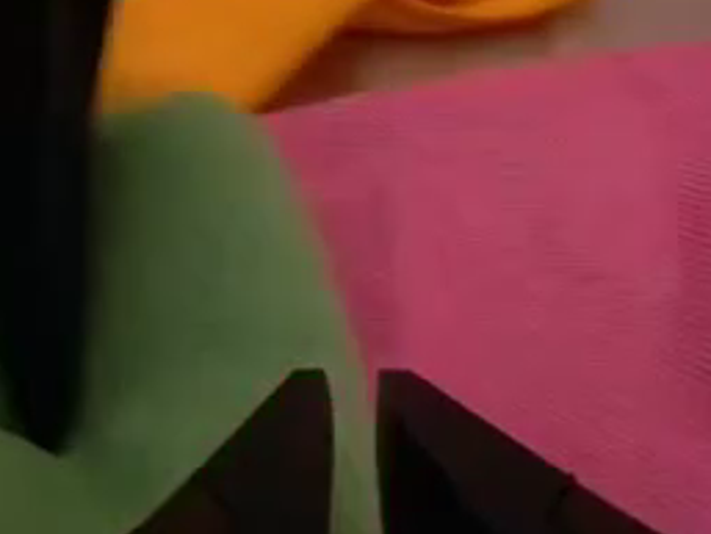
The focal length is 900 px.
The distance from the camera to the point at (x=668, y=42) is 21.9 cm.
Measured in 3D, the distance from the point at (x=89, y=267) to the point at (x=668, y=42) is 15.3 cm.
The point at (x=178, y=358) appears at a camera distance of 13.3 cm.
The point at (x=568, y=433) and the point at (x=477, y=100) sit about 8.0 cm from each other.
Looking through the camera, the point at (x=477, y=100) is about 19.9 cm away.
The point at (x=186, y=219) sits 14.2 cm from the camera.
